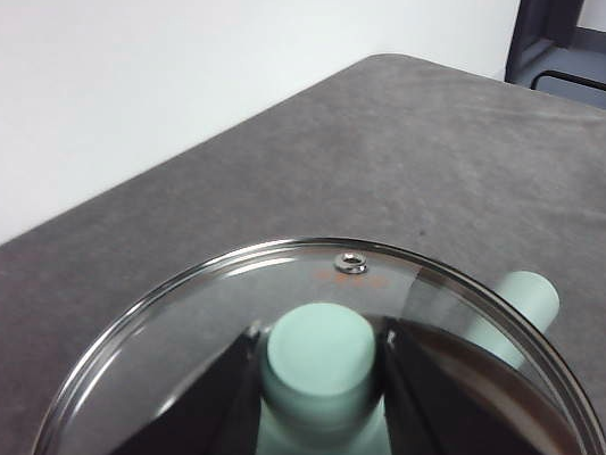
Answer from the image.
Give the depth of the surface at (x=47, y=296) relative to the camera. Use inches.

16.7in.

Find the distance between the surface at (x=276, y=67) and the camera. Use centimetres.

66.3cm.

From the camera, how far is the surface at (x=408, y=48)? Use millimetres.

909mm.

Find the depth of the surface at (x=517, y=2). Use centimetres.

122.3cm.

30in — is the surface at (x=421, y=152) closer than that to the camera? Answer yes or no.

Yes.

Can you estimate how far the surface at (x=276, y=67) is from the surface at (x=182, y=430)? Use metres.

0.629m.

